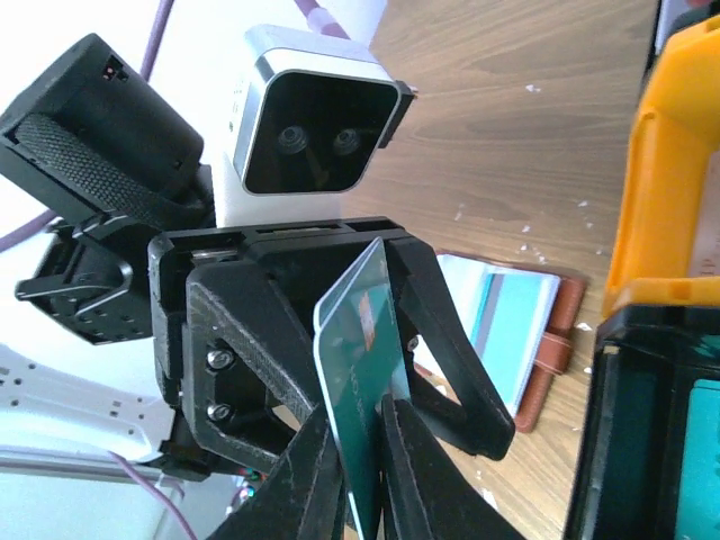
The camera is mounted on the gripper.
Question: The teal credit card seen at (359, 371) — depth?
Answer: 8.7 centimeters

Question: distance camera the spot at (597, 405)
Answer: 20.5 centimeters

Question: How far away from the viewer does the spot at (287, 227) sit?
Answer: 16.4 centimeters

